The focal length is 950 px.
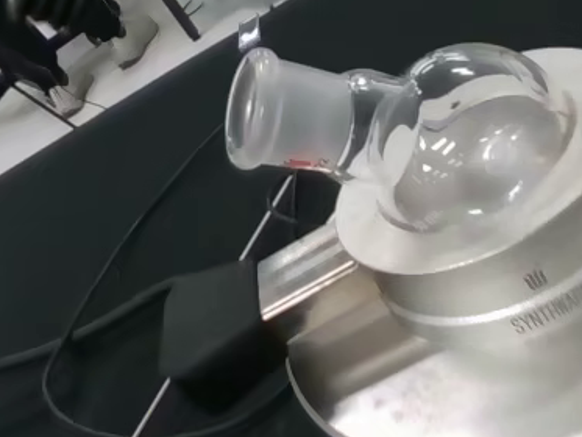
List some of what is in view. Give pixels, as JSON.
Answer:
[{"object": "round clear glass flask", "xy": [425, 130]}]

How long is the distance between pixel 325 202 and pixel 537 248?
0.974ft

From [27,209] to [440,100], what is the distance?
54.0 centimetres

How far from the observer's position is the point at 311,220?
0.49m

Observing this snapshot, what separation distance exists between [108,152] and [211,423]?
339mm

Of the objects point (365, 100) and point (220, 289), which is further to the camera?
point (220, 289)

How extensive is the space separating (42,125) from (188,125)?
262.6 centimetres

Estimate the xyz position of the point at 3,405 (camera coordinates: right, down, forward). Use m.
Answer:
(-0.155, 0.101, 0.515)

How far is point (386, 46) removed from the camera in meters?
0.59

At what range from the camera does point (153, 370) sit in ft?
1.52

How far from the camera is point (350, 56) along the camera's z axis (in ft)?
1.99

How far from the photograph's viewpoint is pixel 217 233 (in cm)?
53.1

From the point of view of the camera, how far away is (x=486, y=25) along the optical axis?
542mm

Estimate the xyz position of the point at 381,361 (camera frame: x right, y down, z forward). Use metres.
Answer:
(0.023, 0.036, 0.237)

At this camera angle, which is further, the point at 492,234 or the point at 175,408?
the point at 175,408

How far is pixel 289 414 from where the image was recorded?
387 mm

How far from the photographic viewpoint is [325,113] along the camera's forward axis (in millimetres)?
219

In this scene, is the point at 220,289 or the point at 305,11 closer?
the point at 220,289
